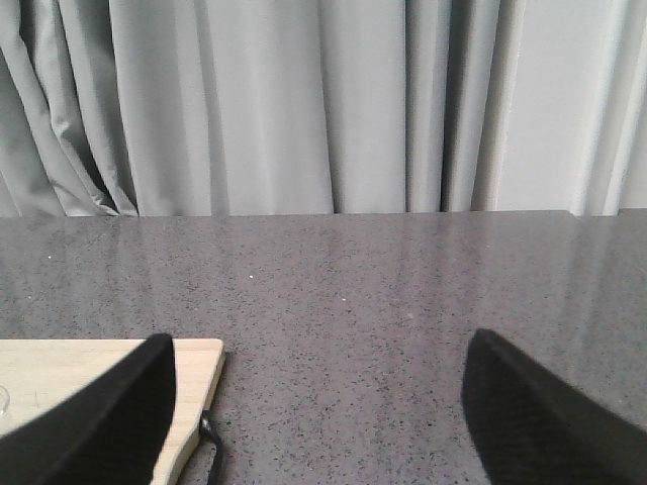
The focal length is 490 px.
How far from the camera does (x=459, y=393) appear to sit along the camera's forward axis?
394mm

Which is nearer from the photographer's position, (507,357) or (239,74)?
(507,357)

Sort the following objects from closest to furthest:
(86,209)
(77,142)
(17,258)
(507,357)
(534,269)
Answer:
(507,357)
(534,269)
(17,258)
(77,142)
(86,209)

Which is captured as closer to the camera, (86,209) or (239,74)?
(239,74)

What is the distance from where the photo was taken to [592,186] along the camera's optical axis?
72.1cm

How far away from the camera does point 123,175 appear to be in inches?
28.52

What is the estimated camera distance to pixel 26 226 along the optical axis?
2.347 feet

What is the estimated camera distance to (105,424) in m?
0.08

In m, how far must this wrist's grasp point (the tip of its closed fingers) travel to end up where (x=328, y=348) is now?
0.34

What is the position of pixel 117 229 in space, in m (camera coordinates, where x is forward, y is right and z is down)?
(0.702, -0.296, -0.003)

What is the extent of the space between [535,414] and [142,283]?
53.8cm

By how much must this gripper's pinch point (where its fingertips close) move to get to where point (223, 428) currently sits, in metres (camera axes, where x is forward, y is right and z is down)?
(0.246, -0.076, 0.112)

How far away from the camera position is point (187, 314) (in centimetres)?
50.3

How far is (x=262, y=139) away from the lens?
71.3 centimetres

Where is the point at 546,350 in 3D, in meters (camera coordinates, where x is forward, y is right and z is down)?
(0.443, 0.195, 0.105)

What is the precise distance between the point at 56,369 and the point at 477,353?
395 millimetres

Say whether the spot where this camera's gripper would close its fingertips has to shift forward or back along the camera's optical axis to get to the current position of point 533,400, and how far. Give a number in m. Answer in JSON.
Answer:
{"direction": "back", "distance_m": 0.032}

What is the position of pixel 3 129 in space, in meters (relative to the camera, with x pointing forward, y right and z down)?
(0.686, -0.445, -0.140)

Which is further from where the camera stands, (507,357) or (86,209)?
(86,209)

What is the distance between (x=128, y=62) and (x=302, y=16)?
23.4 centimetres

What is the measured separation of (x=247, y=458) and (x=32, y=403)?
166 millimetres

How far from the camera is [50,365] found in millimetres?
405

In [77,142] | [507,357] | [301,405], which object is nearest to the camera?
[507,357]

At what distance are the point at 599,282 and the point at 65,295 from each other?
58.6cm

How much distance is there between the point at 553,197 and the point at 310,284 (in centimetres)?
41.6

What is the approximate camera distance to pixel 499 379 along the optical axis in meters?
0.10

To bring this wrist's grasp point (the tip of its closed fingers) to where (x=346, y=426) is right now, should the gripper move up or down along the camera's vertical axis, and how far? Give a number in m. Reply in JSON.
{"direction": "down", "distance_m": 0.111}
